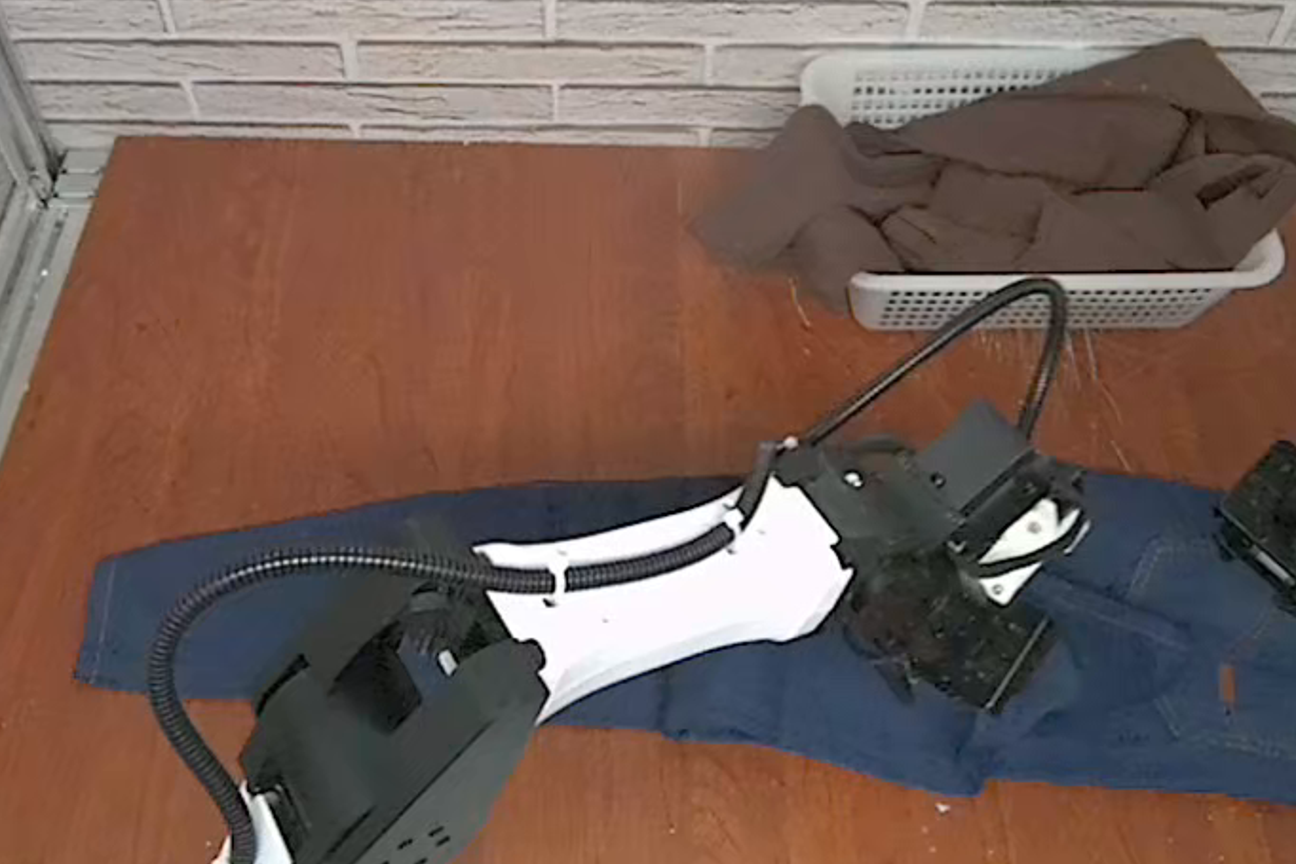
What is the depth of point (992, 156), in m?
1.180
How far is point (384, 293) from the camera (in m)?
1.157
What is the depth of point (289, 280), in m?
1.161
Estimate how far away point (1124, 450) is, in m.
1.059
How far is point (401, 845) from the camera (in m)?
0.527
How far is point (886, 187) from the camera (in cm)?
117.2
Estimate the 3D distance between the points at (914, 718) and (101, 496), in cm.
60.8
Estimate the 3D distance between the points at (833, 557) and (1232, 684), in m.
0.450
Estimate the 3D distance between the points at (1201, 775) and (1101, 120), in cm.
54.6
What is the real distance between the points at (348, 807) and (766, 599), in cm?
20.2
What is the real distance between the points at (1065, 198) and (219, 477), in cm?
71.2
